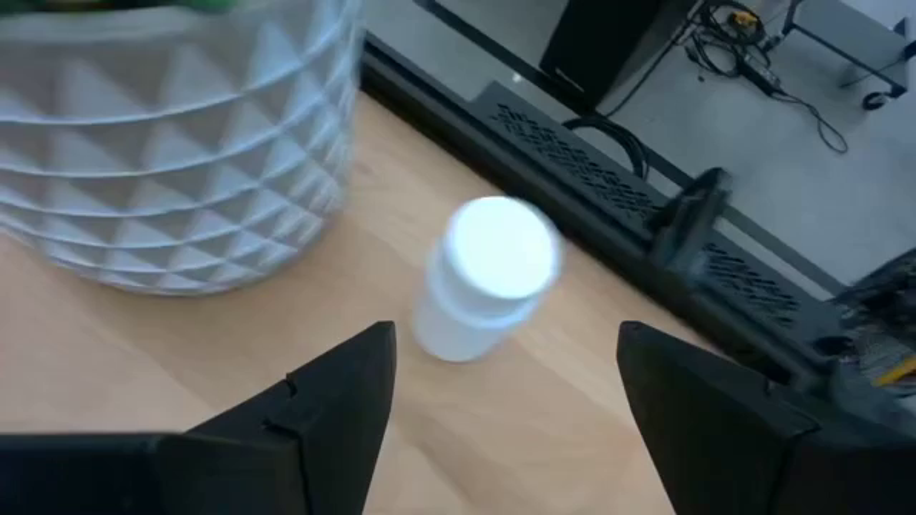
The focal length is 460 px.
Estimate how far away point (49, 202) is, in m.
0.112
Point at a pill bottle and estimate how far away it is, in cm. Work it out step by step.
Position in the image: (484, 279)
Edges: (432, 253), (535, 309)
Apparent span = √((535 − 432)² + (309 − 253)²) = 117 px
Physical span ≈ 3.8 cm
Distance from the camera = focal length × physical span ÷ apparent span = 460 × 3.8 ÷ 117 = 14.9 cm
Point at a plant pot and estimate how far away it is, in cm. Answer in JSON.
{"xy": [171, 129], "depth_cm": 9.9}
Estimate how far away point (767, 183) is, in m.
1.583
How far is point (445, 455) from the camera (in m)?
0.180
